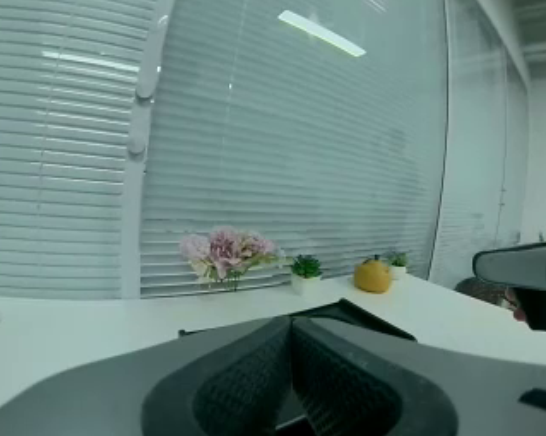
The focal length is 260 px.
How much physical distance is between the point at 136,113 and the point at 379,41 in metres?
0.72

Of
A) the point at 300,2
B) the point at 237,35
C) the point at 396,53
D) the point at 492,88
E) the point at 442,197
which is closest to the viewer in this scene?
the point at 237,35

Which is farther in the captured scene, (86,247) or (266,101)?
(266,101)

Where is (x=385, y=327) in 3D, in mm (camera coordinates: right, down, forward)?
(144, 144, 308)

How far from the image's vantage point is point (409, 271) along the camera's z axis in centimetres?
90.2

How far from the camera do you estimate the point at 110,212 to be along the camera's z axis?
1.347ft

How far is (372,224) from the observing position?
74.8 centimetres

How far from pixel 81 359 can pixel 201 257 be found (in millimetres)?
235

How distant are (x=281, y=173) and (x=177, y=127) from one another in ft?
0.80

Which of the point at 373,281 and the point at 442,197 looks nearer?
the point at 373,281

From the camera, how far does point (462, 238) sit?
42.79 inches

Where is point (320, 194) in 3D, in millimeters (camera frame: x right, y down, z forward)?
(120, -60, 637)

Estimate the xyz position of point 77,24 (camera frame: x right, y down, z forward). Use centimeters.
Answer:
(-34.4, -32.8, 31.6)

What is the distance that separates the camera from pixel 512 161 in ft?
4.52

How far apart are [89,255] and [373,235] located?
72.4 centimetres

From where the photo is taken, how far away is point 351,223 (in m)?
0.70

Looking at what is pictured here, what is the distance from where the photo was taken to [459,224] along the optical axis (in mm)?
1039

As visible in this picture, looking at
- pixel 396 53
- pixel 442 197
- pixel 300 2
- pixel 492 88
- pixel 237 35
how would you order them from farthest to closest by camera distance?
pixel 492 88, pixel 442 197, pixel 396 53, pixel 300 2, pixel 237 35

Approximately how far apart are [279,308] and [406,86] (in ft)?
2.58

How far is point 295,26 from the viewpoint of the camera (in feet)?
1.72

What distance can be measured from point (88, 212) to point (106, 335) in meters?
0.21

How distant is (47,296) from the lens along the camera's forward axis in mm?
371

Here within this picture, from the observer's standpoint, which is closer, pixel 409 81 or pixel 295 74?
pixel 295 74
